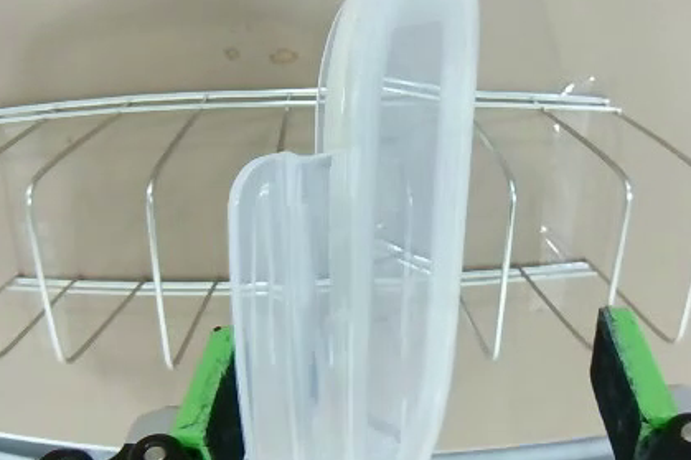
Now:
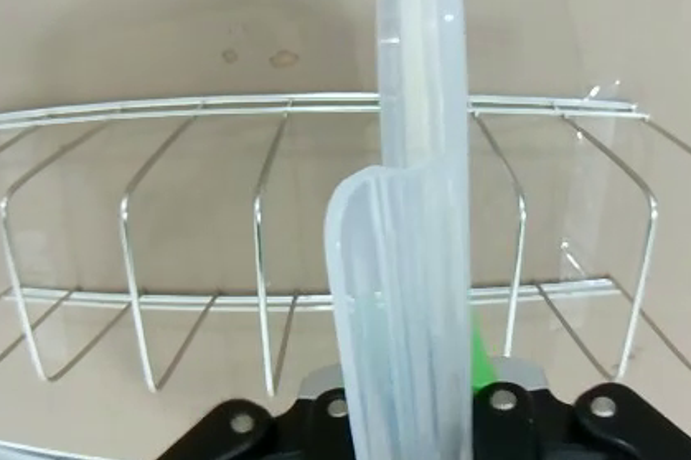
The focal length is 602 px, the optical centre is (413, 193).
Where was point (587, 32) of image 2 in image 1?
[565, 31]
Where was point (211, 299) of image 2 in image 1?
[213, 285]
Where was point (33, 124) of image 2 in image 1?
[41, 117]
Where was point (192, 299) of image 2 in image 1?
[194, 285]
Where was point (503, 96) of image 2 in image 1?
[488, 91]
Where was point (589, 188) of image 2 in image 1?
[567, 176]
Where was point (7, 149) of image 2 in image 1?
[19, 141]
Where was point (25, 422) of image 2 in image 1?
[26, 412]
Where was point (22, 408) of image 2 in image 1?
[23, 397]
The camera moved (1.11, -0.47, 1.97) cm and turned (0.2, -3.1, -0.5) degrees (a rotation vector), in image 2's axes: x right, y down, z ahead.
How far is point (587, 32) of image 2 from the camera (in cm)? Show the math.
Match in image 1: (565, 31)
Lens distortion: too large to triangulate
Depth ≈ 24.2 cm
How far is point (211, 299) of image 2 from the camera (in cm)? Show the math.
Match in image 1: (213, 285)
Lens distortion: too large to triangulate
Depth ≈ 26.5 cm
